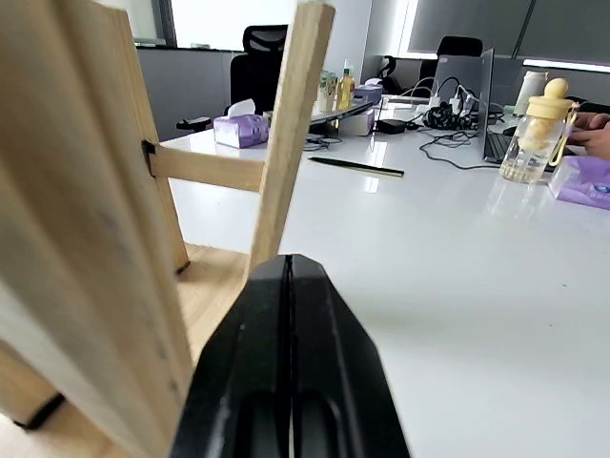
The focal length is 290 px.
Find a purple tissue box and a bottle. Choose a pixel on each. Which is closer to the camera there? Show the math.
Purple tissue box: pixel (244, 131), depth ≈ 73.9 cm
Bottle: pixel (540, 134), depth ≈ 55.8 cm
Depths: 55.8 < 73.9
Closer to the camera: bottle
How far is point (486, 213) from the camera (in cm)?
48.3
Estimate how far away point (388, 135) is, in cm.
92.7
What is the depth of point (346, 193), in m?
0.534
